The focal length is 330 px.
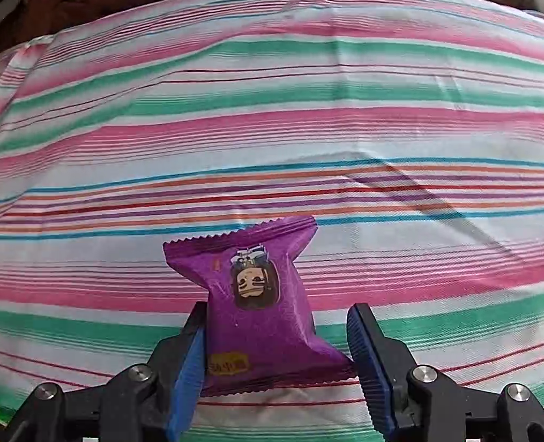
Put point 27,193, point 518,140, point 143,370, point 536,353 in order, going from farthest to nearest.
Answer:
point 27,193
point 518,140
point 536,353
point 143,370

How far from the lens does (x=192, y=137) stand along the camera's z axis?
0.587 ft

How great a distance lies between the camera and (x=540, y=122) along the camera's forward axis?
0.528 ft

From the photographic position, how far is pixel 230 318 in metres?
0.102

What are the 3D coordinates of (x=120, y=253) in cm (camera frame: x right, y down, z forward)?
(-7.7, 1.6, 15.5)

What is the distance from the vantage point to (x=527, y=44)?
195mm

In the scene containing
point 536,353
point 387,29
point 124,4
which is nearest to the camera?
point 536,353

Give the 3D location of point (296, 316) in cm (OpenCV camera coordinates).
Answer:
(0.8, 3.0, 10.1)

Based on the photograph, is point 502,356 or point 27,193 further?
point 27,193

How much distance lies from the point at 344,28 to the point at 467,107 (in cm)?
10.5

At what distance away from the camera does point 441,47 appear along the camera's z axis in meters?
0.194

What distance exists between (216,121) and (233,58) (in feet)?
0.186

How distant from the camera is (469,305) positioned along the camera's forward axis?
0.126 meters

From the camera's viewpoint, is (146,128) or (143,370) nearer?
(143,370)

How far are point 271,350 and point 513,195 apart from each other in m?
0.150

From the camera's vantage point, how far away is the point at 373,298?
0.438 feet

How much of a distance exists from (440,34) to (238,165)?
0.189 metres

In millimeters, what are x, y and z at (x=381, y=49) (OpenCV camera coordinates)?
(74, -118, 195)

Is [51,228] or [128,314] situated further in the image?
[51,228]

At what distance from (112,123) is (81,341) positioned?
0.135m

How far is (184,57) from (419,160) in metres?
0.172

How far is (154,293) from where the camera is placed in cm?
14.5

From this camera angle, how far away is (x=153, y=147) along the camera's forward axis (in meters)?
0.180
